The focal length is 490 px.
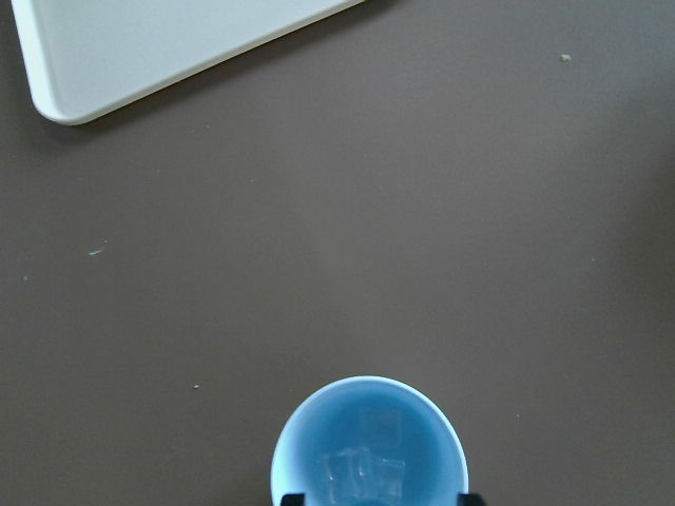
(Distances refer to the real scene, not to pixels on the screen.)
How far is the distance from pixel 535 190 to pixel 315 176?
136 mm

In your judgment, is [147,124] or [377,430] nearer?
[377,430]

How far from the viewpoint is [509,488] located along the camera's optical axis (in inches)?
10.01

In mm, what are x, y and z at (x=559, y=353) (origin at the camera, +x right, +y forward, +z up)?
(121, 268, -56)

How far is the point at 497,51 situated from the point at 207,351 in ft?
0.884

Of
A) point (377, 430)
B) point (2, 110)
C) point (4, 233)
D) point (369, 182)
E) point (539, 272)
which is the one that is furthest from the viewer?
point (2, 110)

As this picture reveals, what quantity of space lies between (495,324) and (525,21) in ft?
0.672

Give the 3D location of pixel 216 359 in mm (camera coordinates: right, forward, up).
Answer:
(-74, 295, -66)

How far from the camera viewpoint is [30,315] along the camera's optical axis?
0.321 metres

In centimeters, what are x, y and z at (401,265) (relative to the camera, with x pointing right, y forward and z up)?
(3.8, 29.4, -0.8)

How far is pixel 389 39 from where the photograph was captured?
33.8cm

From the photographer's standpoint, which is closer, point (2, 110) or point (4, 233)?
point (4, 233)

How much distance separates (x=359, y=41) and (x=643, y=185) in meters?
0.205

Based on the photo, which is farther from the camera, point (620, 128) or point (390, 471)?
point (620, 128)

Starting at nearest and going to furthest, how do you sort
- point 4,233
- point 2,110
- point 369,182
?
point 369,182 < point 4,233 < point 2,110

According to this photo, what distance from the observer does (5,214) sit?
345mm

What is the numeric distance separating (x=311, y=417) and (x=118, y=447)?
148 mm

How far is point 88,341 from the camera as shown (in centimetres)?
31.1

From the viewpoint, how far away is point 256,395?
0.286m

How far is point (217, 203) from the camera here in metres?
0.323

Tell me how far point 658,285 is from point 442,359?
0.127m

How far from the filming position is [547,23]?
0.323m

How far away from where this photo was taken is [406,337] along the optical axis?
28.2 centimetres
